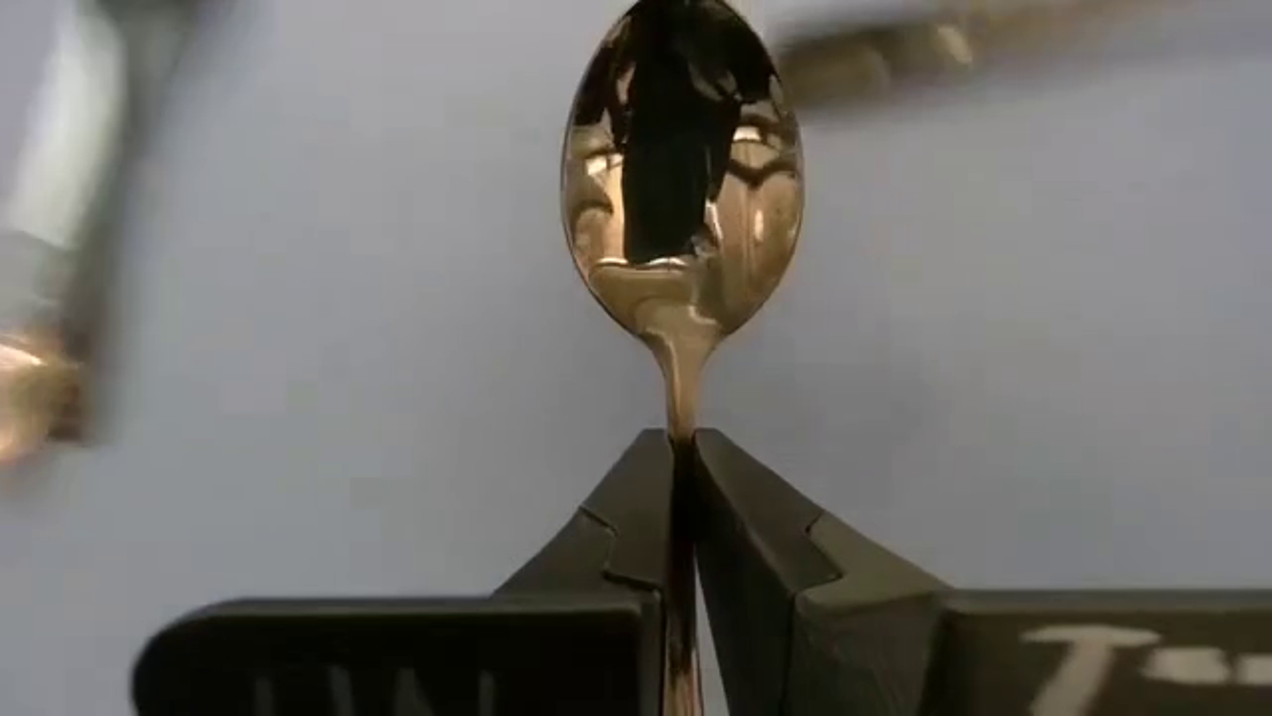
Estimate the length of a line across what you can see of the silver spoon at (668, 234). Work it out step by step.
Actual size ≈ 3.7 cm
Opposite edges: (567, 234), (795, 234)
Apparent size = 795 - 567 = 228 px
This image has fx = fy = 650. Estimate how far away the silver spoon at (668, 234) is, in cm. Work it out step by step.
Distance from the camera = focal length × actual size / apparent size = 650 × 3.7 / 228 = 10.5 cm
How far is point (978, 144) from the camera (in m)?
0.13
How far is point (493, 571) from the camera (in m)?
0.15
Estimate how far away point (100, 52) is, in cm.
19.5
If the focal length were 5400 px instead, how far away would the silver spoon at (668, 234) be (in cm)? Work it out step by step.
Distance from the camera = focal length × actual size / apparent size = 5400 × 3.7 / 228 = 87.6 cm
